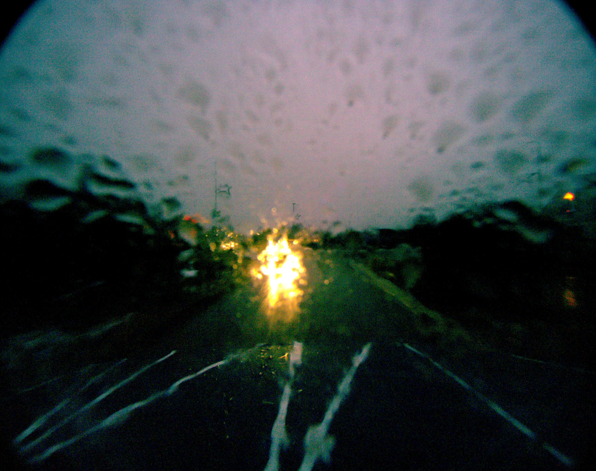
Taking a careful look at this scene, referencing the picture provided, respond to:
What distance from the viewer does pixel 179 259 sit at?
11296 mm

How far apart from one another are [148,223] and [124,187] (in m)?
2.68

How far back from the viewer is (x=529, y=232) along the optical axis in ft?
61.8

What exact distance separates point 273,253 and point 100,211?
11.9 meters

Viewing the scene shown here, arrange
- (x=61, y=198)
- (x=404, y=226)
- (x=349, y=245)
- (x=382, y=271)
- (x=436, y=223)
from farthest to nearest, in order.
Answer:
1. (x=404, y=226)
2. (x=349, y=245)
3. (x=61, y=198)
4. (x=382, y=271)
5. (x=436, y=223)

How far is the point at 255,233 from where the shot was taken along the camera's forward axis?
59034 millimetres

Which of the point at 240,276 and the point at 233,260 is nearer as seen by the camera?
the point at 240,276

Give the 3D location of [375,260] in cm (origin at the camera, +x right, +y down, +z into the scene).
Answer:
(322, 98, 885)

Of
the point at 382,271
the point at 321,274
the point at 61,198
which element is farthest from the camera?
the point at 61,198

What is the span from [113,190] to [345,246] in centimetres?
1984

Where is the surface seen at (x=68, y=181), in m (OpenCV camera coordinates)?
(-13.44, -3.26, 12.22)

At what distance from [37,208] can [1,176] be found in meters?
1.87

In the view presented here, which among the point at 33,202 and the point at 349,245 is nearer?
the point at 33,202

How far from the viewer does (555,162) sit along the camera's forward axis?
9.36 metres

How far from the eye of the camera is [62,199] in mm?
11179

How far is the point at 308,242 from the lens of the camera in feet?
84.9

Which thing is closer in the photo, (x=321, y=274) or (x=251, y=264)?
(x=321, y=274)

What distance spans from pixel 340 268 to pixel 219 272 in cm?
586

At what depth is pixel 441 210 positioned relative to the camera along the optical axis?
4.29 metres

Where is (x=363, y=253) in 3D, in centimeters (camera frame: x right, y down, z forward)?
(605, 145, 1956)

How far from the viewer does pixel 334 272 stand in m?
9.58

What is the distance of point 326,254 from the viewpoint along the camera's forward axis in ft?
72.3

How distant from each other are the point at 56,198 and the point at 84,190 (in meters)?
1.20
